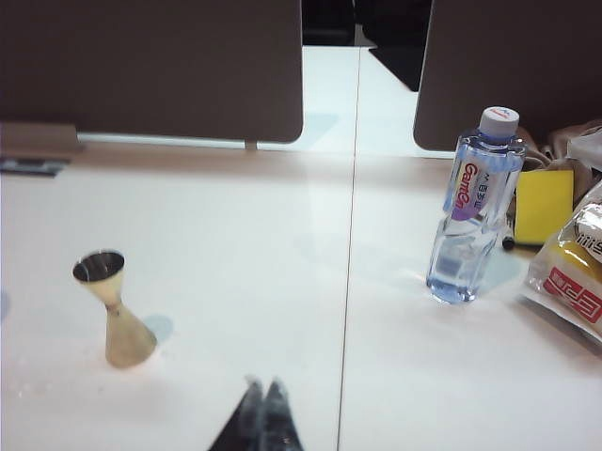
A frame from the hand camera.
**Compute the norm of the vector from the spot at pixel (324, 336) to the spot at pixel (297, 225). (Unit: cm)**
Around 20.8 centimeters, point to point.

**Compute the norm of the vector from the spot at pixel (210, 78) to the spot at pixel (516, 290). (Unit: cm)**
Around 57.4 centimeters, point to point.

**Compute the norm of the vector from the spot at pixel (510, 370) to the spot at pixel (516, 398). (Unit: cm)**
Around 3.2 centimeters, point to point.

**Check if the spot at pixel (516, 290) is closer to camera than the spot at pixel (516, 398).**
no

**Estimate the camera's range to the spot at pixel (324, 336). (Unit: cm)**
The camera is 48.2 centimeters from the spot at pixel (324, 336).

**Between the spot at pixel (510, 370) and the spot at pixel (297, 225), which is at greater depth?**
The more distant is the spot at pixel (297, 225).

